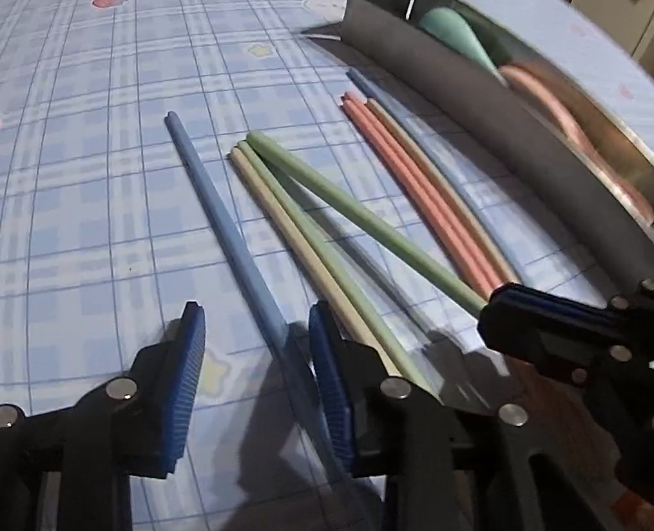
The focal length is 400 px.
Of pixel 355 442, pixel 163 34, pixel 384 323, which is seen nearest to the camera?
pixel 355 442

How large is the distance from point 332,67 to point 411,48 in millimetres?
50

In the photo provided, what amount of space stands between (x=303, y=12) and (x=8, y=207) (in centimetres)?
24.2

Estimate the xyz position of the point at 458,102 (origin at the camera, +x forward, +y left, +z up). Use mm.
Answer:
(205, -78, 90)

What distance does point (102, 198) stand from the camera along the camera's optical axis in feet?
0.466

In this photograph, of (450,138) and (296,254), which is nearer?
(296,254)

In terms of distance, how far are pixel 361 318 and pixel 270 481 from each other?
0.206ft

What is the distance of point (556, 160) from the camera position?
17.7cm

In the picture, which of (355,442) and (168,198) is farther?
(168,198)

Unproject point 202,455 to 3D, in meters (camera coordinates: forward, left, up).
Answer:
(0.109, 0.035, -0.060)

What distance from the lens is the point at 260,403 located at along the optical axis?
12.1cm

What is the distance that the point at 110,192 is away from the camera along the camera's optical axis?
14.4cm

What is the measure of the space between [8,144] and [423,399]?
0.206 meters

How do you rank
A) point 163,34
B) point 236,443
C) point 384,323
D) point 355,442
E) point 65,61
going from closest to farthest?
point 355,442 < point 236,443 < point 384,323 < point 65,61 < point 163,34

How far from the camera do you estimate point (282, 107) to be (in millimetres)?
190

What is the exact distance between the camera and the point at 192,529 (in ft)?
0.315

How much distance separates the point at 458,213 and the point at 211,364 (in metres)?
0.123

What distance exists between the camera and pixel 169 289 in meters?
0.132

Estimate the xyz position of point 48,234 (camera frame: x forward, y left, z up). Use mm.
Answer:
(128, 109, 10)

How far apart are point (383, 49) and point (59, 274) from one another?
0.218m

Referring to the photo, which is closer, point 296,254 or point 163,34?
point 296,254

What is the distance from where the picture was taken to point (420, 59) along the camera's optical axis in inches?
8.07

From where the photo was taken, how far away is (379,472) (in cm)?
7.3
